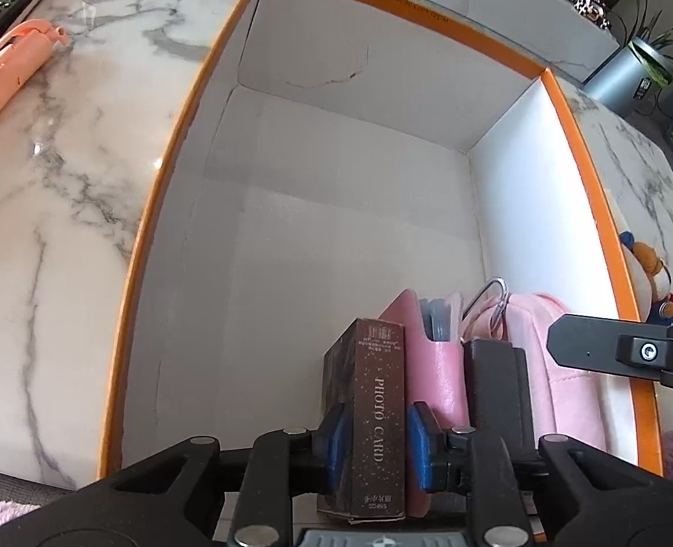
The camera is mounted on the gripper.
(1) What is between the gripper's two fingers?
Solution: A dark box labelled "PHOTO CARD" is between the fingers.
(2) What is the direct line distance between the spot at column 495, row 386 and the pink pouch at column 570, row 398, in cm? Answer in a sentence.
Solution: The estimated distance from the pink pouch at column 570, row 398 to the spot at column 495, row 386 is 4.0 centimeters.
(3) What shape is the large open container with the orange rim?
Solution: It is a rectangular box with an open top.
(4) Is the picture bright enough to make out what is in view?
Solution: Yes, it's well lit.
(5) Check whether the distance from the camera to the spot at column 495, row 386 exceeds 40 centimeters. Return a boolean.
Solution: False
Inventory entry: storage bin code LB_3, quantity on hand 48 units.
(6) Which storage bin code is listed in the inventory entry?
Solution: LB_3
